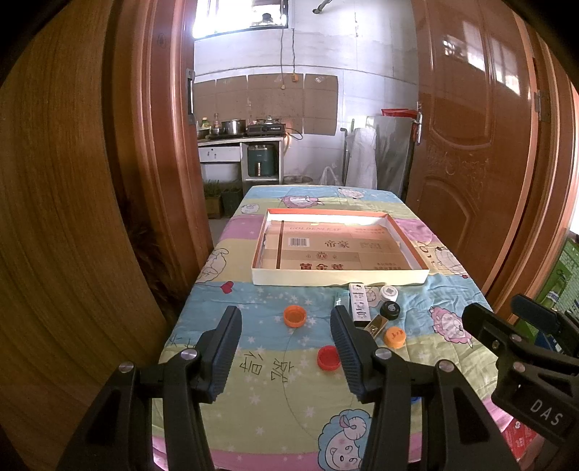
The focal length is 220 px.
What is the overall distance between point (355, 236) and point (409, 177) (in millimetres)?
1089

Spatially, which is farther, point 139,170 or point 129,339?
point 139,170

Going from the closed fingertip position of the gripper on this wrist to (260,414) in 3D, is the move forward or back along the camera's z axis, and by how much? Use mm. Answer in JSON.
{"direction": "forward", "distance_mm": 51}

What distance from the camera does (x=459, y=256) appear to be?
67.9 centimetres

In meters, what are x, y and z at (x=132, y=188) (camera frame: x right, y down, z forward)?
(-0.208, -0.086, 0.237)

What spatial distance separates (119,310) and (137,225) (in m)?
0.132

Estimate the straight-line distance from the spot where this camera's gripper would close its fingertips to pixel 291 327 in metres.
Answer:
0.162

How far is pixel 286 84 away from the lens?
1724 mm

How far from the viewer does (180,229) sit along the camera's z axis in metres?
0.321

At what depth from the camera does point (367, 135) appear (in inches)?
52.73

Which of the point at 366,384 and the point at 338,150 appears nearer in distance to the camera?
the point at 366,384

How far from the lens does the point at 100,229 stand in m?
0.158

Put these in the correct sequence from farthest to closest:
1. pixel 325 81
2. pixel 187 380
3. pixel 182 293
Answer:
pixel 325 81 → pixel 182 293 → pixel 187 380

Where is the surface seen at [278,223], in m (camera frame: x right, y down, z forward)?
(-0.021, -0.070, 0.518)

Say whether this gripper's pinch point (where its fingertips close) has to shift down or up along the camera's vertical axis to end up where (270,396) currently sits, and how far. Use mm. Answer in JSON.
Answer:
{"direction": "down", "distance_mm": 117}

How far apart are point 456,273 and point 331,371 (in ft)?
1.121

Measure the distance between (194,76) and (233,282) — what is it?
0.367 m

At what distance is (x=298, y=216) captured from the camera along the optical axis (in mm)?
521

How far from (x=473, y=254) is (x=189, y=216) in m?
0.863

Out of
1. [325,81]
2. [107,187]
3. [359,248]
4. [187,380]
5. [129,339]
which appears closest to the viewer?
[187,380]

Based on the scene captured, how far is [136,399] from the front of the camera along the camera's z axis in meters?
0.051

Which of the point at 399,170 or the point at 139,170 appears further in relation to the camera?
the point at 399,170

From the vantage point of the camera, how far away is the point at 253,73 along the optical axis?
165.5 centimetres

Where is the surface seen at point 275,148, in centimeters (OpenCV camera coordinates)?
(-9.9, -89.1, 175.3)

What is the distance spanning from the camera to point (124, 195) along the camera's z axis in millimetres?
238

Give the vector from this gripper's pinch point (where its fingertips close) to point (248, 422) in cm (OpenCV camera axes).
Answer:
(-3.9, 13.5, 4.3)

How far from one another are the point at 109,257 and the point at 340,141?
2.296 meters
